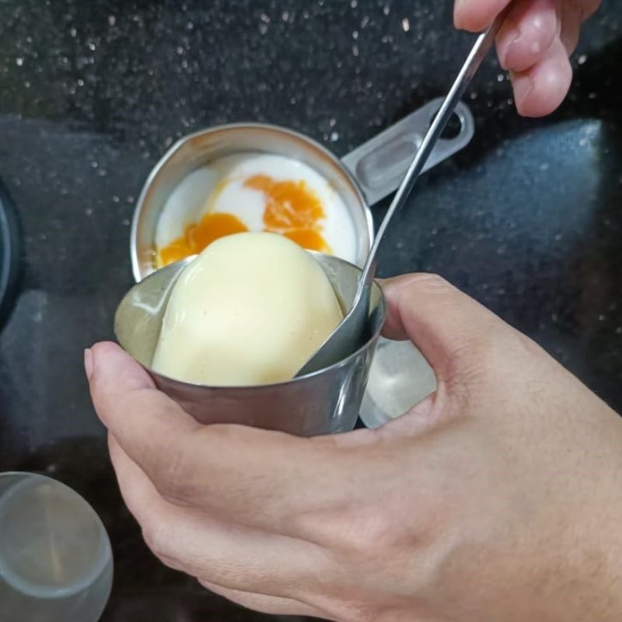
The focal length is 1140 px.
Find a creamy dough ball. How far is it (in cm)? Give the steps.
Position in the image: (246, 312)
Edge pixels: (152, 365), (324, 274)
Size in the image = √((324 − 152)² + (365 − 274)²) = 195 px
Actual size ≈ 5.5 cm
Distance = focal length × actual size ÷ size in the image = 1140 × 5.5 ÷ 195 = 32.2 cm
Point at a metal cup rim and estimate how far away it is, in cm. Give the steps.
Position in the image: (290, 382)
Edge pixels: (145, 370), (381, 330)
Size in the image = √((381 − 145)² + (370 − 330)²) = 239 px
Actual size ≈ 5.8 cm
Distance = focal length × actual size ÷ size in the image = 1140 × 5.8 ÷ 239 = 27.7 cm
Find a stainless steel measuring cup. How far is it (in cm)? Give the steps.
Position in the image: (342, 176)
Edge pixels: (139, 197), (470, 138)
Size in the image = √((470 − 139)² + (197 − 138)²) = 336 px
Actual size ≈ 13.0 cm
Distance = focal length × actual size ÷ size in the image = 1140 × 13.0 ÷ 336 = 44.1 cm
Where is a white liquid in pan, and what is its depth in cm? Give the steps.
Position in the image: (252, 200)
Edge pixels: (171, 193), (347, 208)
Size in the image = √((347 − 171)² + (208 − 193)²) = 177 px
Actual size ≈ 6.9 cm
Distance = focal length × actual size ÷ size in the image = 1140 × 6.9 ÷ 177 = 44.4 cm
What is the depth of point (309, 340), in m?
0.321
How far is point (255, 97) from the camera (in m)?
0.468
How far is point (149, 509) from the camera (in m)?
0.304
